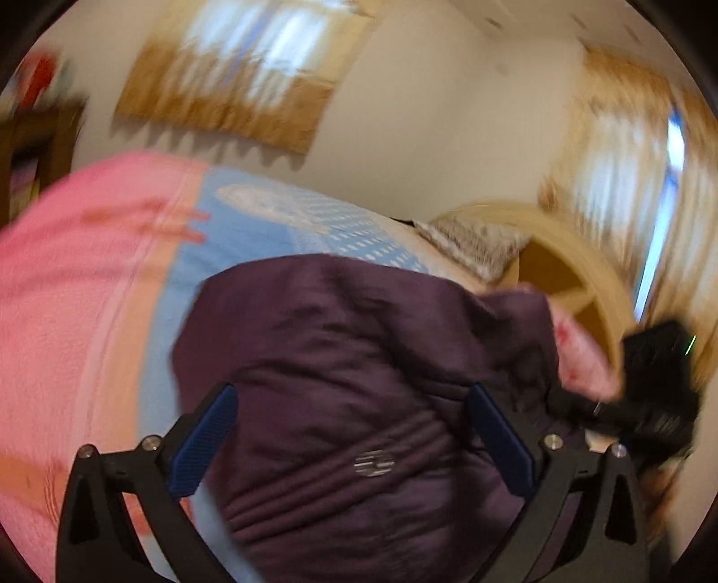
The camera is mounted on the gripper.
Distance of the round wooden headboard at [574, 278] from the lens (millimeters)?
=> Approximately 1022 millimeters.
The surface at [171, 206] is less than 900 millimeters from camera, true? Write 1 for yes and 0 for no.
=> 1
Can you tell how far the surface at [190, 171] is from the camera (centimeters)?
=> Approximately 73.8 centimeters.
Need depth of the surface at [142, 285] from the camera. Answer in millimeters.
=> Approximately 271 millimeters.
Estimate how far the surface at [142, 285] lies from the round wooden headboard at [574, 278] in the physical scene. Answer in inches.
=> Approximately 61.4 inches.
